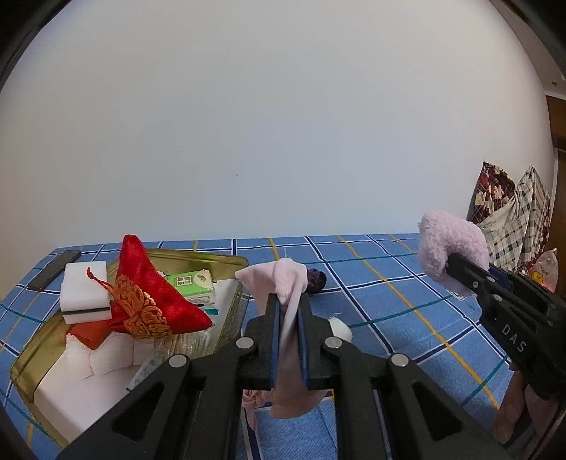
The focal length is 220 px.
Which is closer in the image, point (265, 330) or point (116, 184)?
point (265, 330)

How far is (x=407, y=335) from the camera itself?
21.2 cm

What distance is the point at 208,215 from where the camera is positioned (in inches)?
16.44

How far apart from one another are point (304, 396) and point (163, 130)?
44.0 cm

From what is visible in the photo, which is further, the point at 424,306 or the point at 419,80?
the point at 419,80

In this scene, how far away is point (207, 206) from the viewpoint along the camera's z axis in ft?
1.341

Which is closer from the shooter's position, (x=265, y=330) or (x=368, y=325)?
(x=265, y=330)

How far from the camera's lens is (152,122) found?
30.8 cm

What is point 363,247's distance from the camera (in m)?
0.452

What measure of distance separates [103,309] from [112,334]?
23 mm

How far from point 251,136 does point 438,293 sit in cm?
43.7

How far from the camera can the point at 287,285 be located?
0.394 feet

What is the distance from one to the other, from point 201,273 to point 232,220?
200 millimetres

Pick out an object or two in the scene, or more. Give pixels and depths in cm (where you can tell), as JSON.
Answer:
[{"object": "pale pink cloth pouch", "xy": [287, 280], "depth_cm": 12.2}, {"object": "red embroidered pouch", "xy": [149, 301], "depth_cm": 10.4}, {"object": "green tissue pack", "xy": [193, 285], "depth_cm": 23.0}, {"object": "dark flat bar", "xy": [55, 272]}, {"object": "gold tin", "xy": [198, 256], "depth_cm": 27.5}]

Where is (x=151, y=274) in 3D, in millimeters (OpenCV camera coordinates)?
(-77, 17, 109)

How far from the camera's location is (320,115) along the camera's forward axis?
0.379m

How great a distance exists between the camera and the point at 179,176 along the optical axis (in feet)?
1.207

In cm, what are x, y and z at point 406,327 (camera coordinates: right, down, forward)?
(15.0, 10.2, 22.4)
